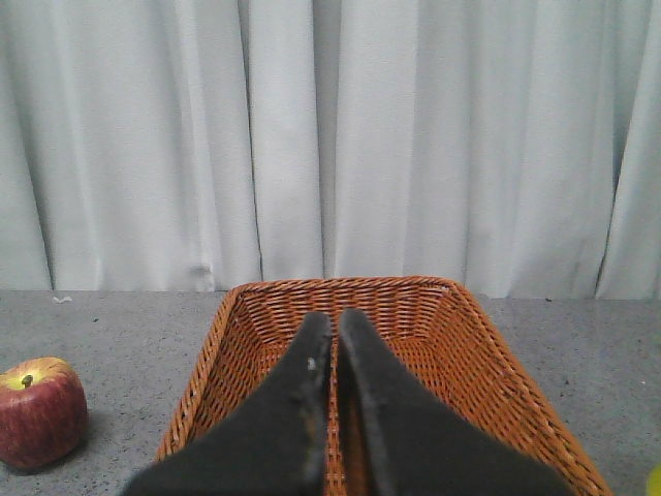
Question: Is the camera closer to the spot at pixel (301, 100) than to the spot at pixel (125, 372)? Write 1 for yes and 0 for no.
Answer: 0

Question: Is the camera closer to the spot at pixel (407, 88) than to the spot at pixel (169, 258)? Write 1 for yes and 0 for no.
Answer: 1

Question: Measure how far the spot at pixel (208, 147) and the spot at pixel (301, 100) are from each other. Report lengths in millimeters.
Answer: My estimate is 123 millimeters.

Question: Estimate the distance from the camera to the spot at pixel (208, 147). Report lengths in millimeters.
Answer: It's 601 millimeters away.

